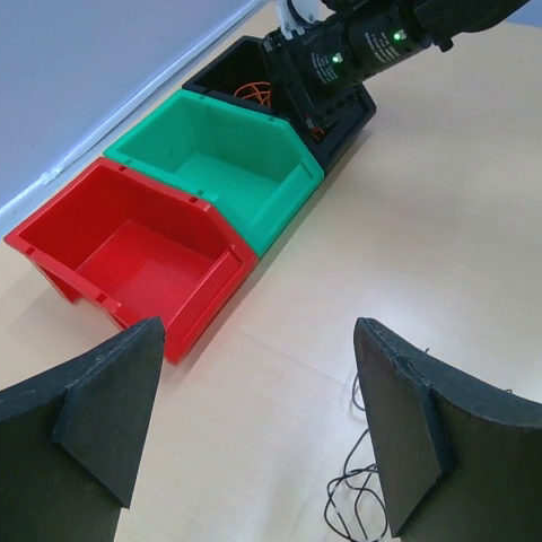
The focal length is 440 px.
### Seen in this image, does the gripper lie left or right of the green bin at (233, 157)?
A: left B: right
B: right

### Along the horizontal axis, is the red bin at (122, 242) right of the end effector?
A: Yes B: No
B: No

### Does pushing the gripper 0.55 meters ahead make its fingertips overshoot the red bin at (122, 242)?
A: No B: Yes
B: Yes

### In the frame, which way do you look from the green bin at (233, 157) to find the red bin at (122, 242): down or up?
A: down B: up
A: down

